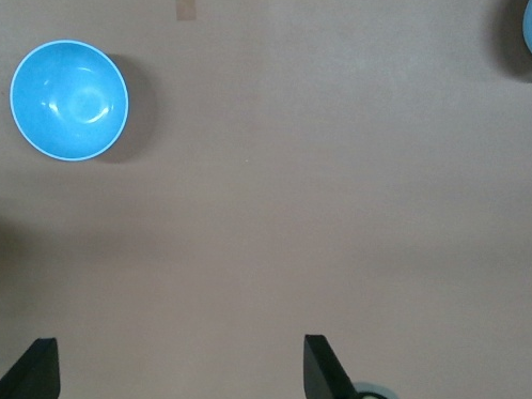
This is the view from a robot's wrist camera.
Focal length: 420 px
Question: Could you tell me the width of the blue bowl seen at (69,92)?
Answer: approximately 5.1in

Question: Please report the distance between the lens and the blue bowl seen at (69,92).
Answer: approximately 19.9in

